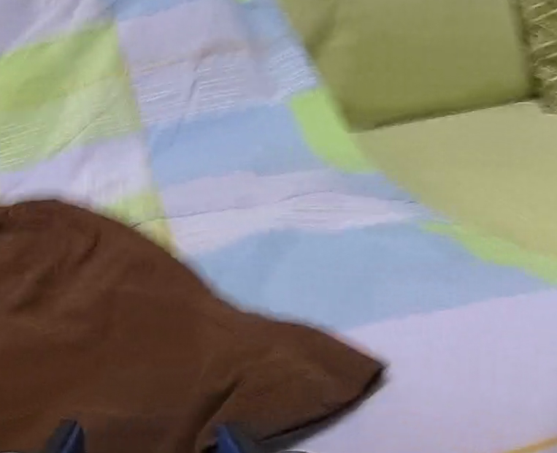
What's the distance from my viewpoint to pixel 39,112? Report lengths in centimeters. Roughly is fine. 55
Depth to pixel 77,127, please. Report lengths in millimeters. 549
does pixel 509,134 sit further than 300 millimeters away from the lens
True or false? True
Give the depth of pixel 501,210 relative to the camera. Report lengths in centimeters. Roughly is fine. 48
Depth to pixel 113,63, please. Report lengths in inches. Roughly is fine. 22
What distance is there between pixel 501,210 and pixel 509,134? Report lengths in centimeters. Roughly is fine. 24
